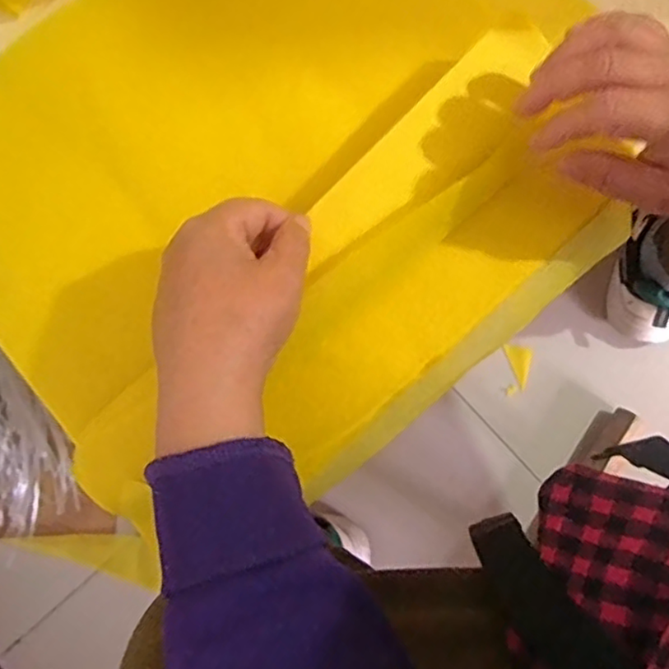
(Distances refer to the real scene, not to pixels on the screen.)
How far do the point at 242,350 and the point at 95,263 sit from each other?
156 mm

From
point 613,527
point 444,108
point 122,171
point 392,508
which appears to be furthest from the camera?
point 392,508

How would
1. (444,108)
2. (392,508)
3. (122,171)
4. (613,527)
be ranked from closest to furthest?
(613,527), (444,108), (122,171), (392,508)

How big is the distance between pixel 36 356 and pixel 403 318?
21.1cm

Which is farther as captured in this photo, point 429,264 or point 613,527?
point 429,264

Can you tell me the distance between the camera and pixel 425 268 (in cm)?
36.6

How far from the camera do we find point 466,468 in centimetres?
75.6

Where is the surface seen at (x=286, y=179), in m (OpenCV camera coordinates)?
(-0.029, -0.095, 0.377)

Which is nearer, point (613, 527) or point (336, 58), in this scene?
point (613, 527)

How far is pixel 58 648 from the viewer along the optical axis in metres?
0.758

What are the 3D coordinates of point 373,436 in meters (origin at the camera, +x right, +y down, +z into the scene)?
(0.022, 0.057, 0.358)

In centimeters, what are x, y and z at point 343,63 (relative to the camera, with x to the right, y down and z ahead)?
(0.6, -17.3, 39.1)

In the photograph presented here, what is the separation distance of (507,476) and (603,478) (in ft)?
1.467

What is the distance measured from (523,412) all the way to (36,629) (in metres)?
0.634

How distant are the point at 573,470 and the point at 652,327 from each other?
46.0 centimetres

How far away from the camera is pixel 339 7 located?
0.400 meters

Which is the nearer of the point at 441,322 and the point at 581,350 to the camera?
the point at 441,322

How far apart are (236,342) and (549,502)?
0.644ft

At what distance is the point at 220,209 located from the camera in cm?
29.8

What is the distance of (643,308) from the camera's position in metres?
0.725

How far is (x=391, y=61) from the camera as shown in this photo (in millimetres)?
389

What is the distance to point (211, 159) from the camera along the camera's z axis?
0.383 m

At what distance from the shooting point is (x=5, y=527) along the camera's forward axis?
0.758m
